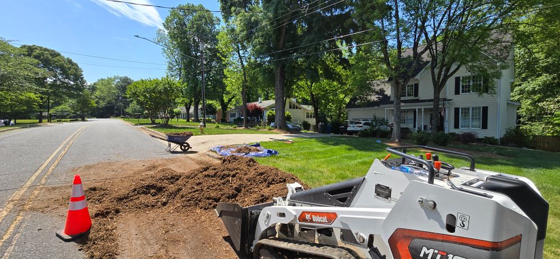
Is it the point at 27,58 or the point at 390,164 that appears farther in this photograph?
the point at 27,58

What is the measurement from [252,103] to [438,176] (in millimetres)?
50652

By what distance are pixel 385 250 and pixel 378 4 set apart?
16.0 meters

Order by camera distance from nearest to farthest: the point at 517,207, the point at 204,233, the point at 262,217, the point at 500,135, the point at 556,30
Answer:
the point at 517,207 < the point at 262,217 < the point at 204,233 < the point at 556,30 < the point at 500,135

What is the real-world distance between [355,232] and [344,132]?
84.5 ft

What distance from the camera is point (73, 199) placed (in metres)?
3.91

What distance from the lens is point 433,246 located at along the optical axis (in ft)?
5.37

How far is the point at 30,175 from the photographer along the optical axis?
7.07 meters

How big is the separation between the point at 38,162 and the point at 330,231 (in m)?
10.4

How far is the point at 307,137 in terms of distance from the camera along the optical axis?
17875 mm

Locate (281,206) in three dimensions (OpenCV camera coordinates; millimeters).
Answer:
(21, 800, 2826)

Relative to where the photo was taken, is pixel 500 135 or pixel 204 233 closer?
pixel 204 233

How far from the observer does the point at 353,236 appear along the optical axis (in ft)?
7.09

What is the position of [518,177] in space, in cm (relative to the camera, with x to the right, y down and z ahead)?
(179, 36, 203)

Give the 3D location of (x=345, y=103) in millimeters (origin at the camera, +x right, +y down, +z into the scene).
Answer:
(8514, -3325, 35250)

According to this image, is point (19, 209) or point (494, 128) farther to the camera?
point (494, 128)

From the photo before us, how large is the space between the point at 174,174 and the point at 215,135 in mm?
12330

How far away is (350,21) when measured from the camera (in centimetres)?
1888

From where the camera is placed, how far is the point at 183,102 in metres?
48.8

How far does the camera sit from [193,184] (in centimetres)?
570

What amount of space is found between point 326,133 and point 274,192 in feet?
77.6

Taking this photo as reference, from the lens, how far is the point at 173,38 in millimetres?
42312

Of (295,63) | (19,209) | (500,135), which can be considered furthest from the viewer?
(295,63)
